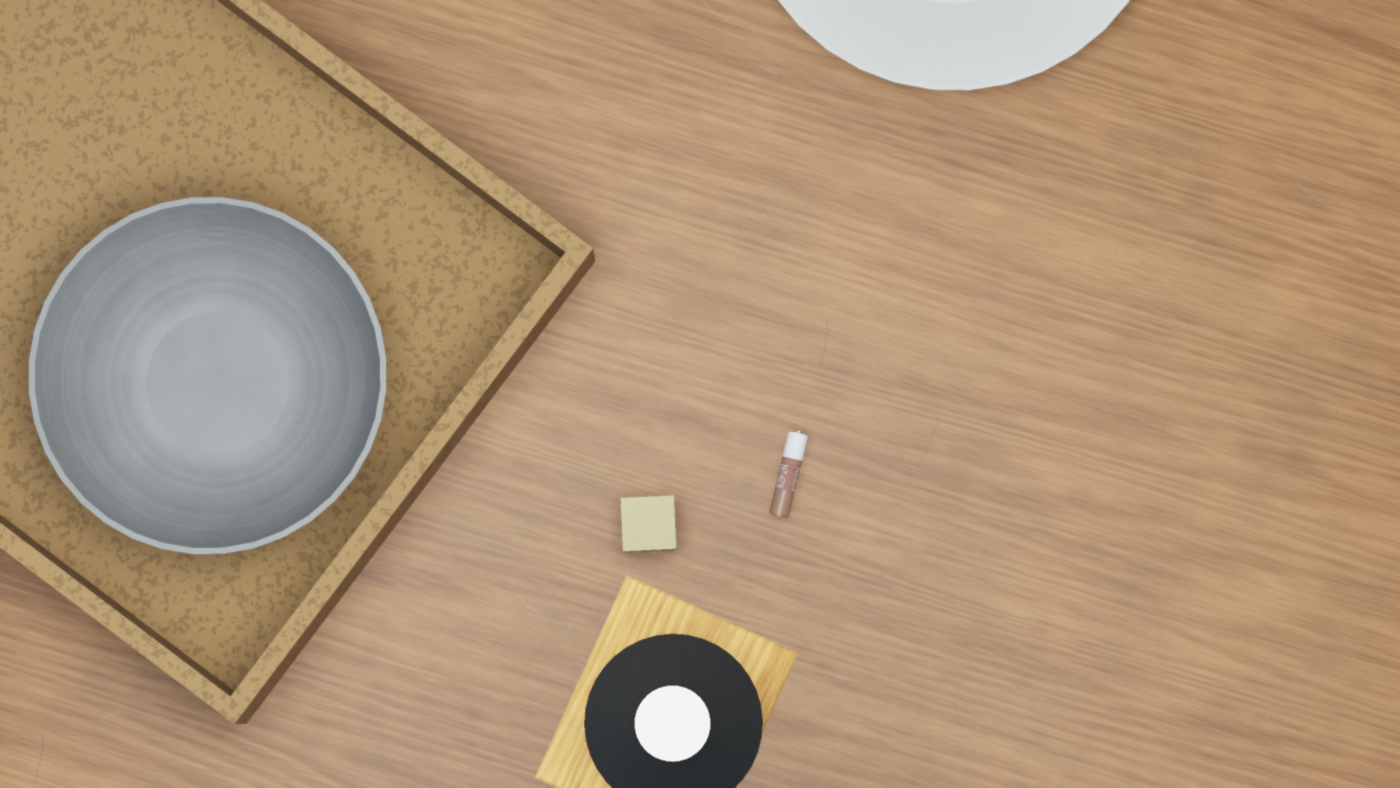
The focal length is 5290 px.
**Question:** Tell me how far into the scene the cube at <648, 524> sits, measured from the camera. Answer in feet. Number only.
**Answer:** 8.9

**Question:** How far from the camera would you say the bowl at <207, 375> is? Answer in feet. Number only.
**Answer:** 9.0

**Question:** Compute the depth of the bottle at <673, 716> in camera coordinates. Answer in feet. Number only.
**Answer:** 7.0

**Question:** dist the bowl at <207, 375> to the cube at <648, 524>? Answer in feet. Number only.
**Answer:** 0.8

**Question:** Estimate, in the real 3D scene, the distance from the battery at <788, 474> to the bottle at <673, 716>. Answer in feet. Number only.
**Answer:** 2.0

